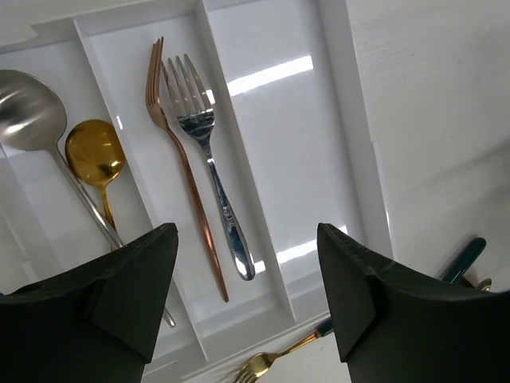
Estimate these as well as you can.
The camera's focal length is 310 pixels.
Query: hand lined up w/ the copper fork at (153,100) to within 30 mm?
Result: no
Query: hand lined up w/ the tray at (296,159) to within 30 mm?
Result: no
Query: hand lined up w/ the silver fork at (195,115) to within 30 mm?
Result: no
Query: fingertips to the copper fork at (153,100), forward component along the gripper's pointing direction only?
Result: about 11.0 cm
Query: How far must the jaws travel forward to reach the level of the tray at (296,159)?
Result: about 11.6 cm
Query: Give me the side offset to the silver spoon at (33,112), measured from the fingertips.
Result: left 13.7 cm
